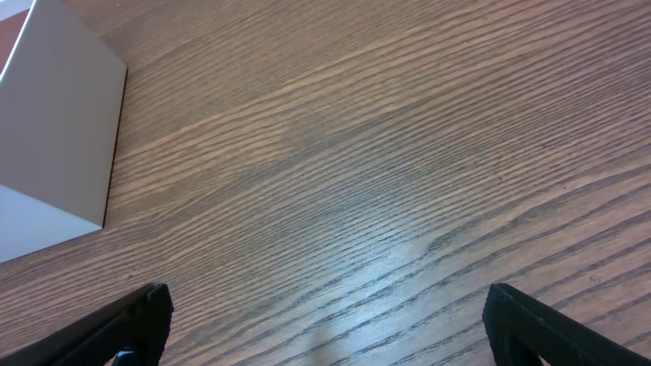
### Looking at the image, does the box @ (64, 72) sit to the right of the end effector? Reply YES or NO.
NO

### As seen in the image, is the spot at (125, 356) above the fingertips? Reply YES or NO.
NO

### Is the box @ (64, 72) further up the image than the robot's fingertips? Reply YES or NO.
YES

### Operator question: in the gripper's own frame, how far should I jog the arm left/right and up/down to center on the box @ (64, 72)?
left: 7.9 in, then up: 1.7 in

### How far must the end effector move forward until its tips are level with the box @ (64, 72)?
7.6 in

